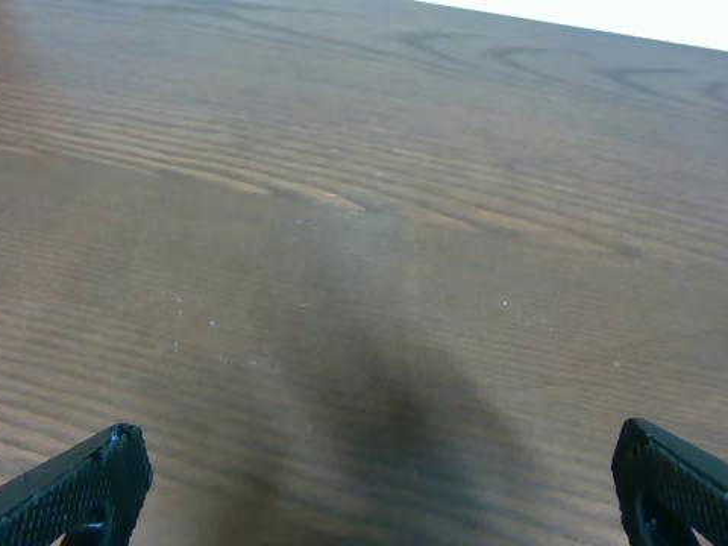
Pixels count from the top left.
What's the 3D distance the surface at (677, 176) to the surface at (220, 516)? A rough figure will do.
380mm

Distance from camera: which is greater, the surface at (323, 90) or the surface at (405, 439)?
the surface at (323, 90)

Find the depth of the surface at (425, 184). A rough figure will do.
337mm

